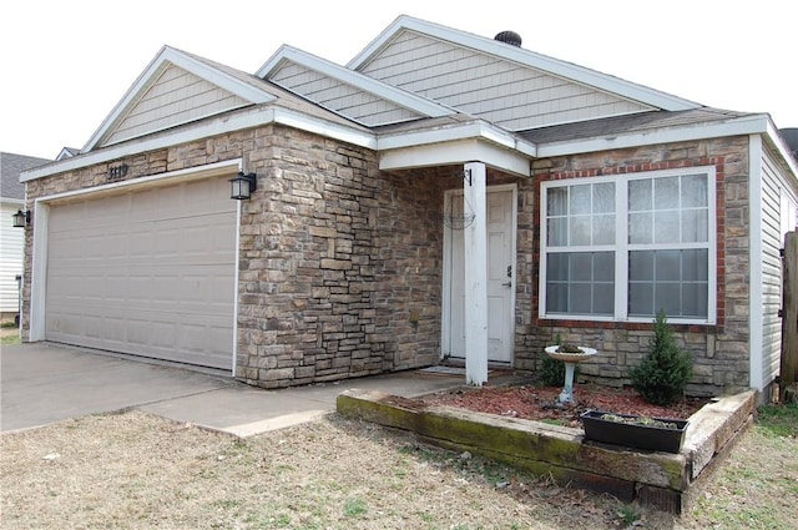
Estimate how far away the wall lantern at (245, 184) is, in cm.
623.4
